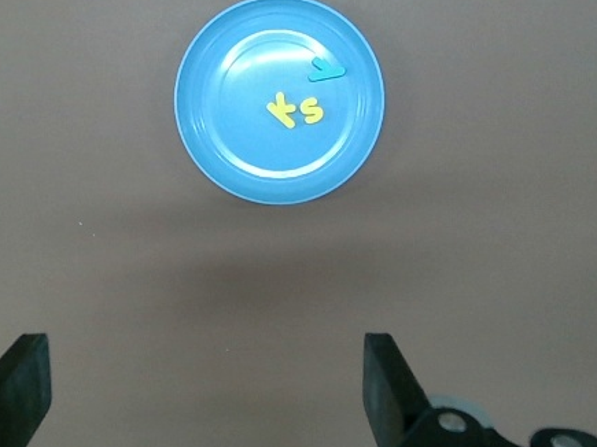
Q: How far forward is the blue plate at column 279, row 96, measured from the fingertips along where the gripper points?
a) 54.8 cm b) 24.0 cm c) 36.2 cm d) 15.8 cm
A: c
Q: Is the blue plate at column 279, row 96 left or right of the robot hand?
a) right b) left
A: a
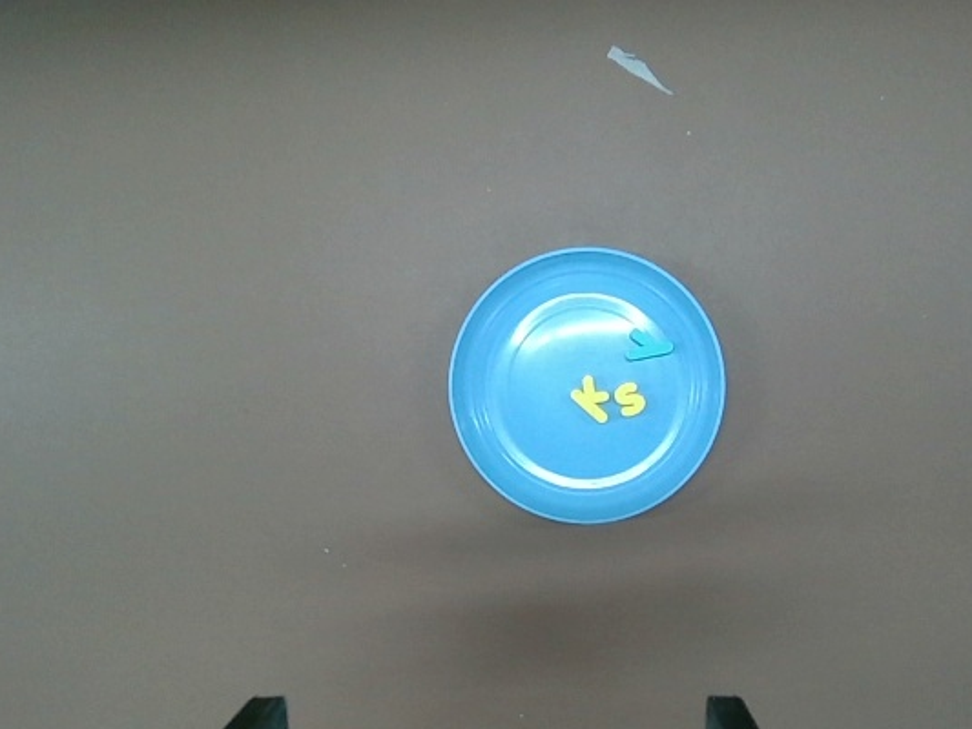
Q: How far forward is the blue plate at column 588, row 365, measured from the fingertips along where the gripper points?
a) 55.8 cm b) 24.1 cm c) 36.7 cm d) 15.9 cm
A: c
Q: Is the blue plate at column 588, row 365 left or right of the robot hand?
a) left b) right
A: b
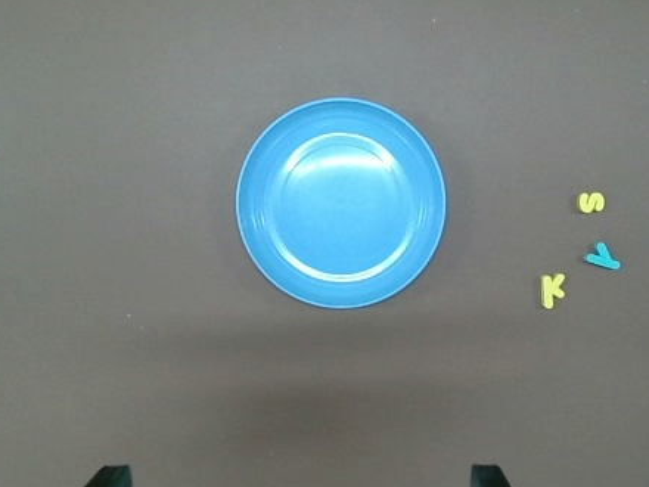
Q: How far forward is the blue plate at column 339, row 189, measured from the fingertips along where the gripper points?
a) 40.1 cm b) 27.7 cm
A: a
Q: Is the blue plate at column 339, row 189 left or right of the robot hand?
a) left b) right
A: b
